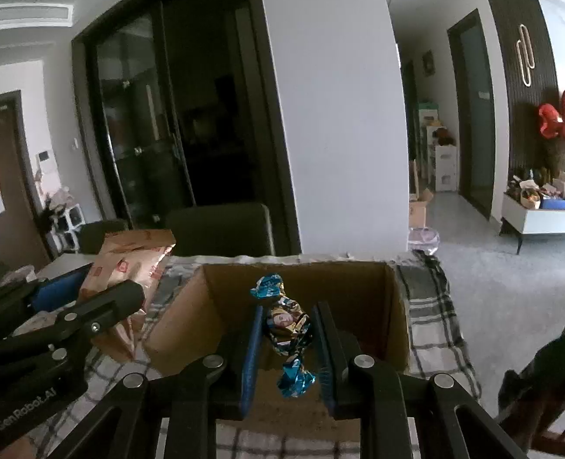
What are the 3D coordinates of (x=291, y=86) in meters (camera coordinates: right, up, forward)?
(0.040, 0.688, 1.166)

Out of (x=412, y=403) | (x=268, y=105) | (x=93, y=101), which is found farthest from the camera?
(x=93, y=101)

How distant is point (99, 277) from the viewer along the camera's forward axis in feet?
0.438

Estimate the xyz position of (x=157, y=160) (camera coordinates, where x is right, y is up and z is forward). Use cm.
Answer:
(-84.9, 47.2, 165.2)

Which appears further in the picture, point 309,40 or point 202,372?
point 309,40

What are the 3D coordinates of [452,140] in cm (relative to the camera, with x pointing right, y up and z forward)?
(218.8, 117.3, 283.0)

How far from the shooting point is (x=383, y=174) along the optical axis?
1.246 meters

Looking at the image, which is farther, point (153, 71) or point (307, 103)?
point (153, 71)

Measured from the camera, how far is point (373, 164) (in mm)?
1238

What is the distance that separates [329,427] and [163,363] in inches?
6.71

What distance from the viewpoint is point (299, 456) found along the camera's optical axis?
0.709 feet

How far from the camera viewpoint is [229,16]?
1.230 metres

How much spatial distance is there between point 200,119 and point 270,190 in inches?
24.86

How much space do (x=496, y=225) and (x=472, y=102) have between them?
1.413 metres

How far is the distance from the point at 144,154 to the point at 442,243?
236.3cm

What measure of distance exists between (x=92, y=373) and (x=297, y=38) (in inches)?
56.45

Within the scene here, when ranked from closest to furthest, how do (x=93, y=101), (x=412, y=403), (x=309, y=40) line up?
(x=412, y=403)
(x=309, y=40)
(x=93, y=101)

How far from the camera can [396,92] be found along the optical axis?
3.496 feet

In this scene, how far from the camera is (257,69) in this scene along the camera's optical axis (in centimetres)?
127.1

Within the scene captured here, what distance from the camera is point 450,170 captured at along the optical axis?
112.50 inches

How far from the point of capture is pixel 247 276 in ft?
1.062

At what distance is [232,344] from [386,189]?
4.345ft

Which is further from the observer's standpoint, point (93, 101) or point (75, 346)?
point (93, 101)
